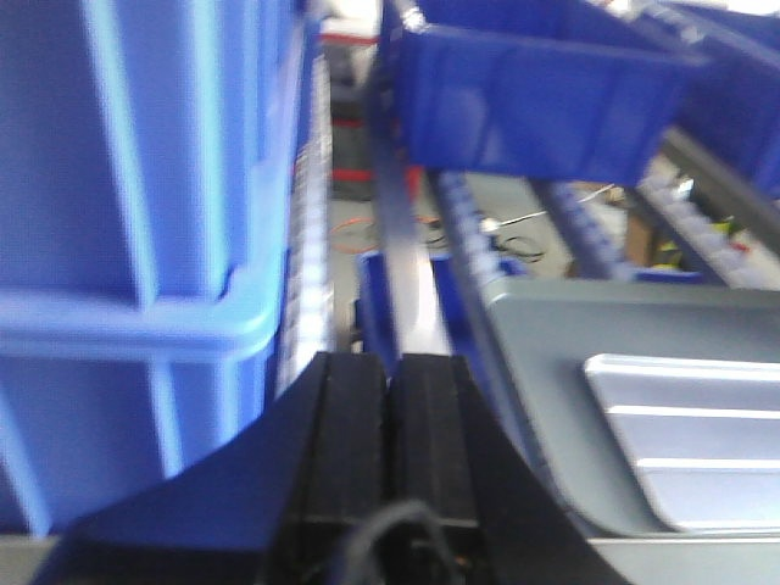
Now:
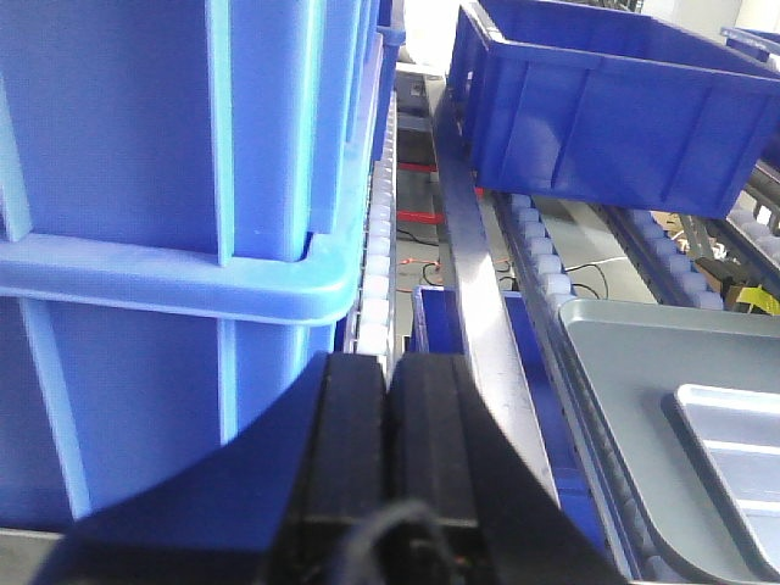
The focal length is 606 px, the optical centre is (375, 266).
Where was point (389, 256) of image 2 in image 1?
[325, 239]
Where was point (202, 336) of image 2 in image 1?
[132, 378]
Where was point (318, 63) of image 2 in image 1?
[223, 117]
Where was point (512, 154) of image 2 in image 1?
[439, 133]
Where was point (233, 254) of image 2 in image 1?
[154, 298]
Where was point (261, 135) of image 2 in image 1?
[172, 193]
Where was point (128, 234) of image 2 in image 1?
[51, 288]
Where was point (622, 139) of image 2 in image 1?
[540, 116]
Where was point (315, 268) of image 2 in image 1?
[237, 305]
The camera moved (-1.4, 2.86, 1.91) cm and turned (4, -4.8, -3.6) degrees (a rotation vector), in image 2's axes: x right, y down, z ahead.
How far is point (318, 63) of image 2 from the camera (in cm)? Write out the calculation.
Same point in image 1: (223, 117)
Lens distortion: small
With the camera's turn undone = (223, 117) rotated by (-4, 4.8, 3.6) degrees = (286, 156)
Parallax in y = 156 - 63 = 93 px
Pixels from centre = 156 - 266 = -110 px
Depth = (focal length * move down - pixels from centre * move ahead) / parallax = (606 * 2.86 - (-110) * 1.91) / 93 = (1733.16 - (-210.1)) / 93 = 1943.26 / 93 = 20.9 cm
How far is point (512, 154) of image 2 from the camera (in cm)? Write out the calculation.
Same point in image 1: (439, 133)
Lens distortion: small
With the camera's turn undone = (439, 133) rotated by (-4, 4.8, 3.6) degrees = (497, 181)
Parallax in y = 181 - 154 = 27 px
Pixels from centre = 181 - 266 = -85 px
Depth = (focal length * move down - pixels from centre * move ahead) / parallax = (606 * 2.86 - (-85) * 1.91) / 27 = (1733.16 - (-162.35)) / 27 = 1895.51 / 27 = 70.2 cm
